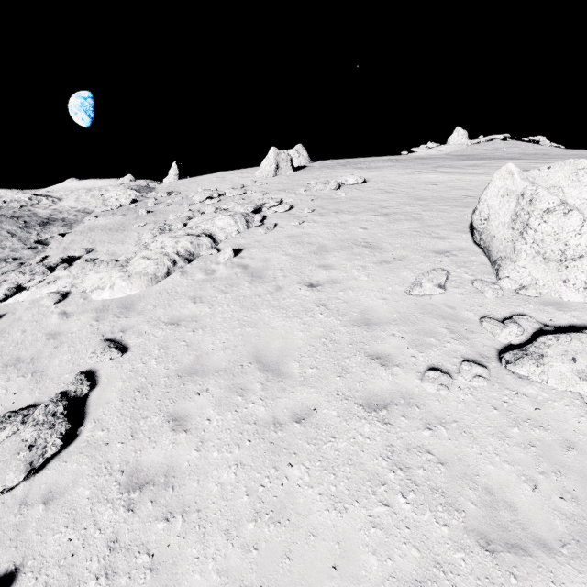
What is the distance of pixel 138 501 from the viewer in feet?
14.8

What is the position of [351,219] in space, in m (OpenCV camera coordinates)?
(2.57, -3.26, 12.96)

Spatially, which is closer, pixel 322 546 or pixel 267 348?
pixel 322 546

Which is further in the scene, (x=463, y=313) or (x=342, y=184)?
(x=342, y=184)

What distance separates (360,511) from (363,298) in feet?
16.1

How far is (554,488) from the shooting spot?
3910 mm

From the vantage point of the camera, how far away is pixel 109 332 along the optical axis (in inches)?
326

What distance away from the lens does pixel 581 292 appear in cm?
652

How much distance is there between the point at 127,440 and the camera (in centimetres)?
539

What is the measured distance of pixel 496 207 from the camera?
7.64 meters

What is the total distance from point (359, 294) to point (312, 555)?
18.5ft

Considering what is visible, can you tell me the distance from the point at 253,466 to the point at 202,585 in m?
1.45

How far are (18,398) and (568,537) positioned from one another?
10043 mm

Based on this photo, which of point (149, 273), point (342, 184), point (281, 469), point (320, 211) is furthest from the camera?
point (342, 184)

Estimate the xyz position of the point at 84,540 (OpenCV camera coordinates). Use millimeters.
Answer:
(-2983, 3533, 4195)

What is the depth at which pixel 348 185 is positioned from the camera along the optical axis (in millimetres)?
18609

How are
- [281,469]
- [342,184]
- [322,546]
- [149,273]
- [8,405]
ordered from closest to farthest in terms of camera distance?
[322,546]
[281,469]
[8,405]
[149,273]
[342,184]

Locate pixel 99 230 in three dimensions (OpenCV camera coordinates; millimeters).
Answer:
(-11504, -3726, 17406)

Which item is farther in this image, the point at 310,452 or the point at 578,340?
the point at 578,340

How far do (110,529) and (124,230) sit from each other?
15.8m

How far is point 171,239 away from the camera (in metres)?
12.1

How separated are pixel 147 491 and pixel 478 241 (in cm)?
998

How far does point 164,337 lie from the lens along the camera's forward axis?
7.75 m
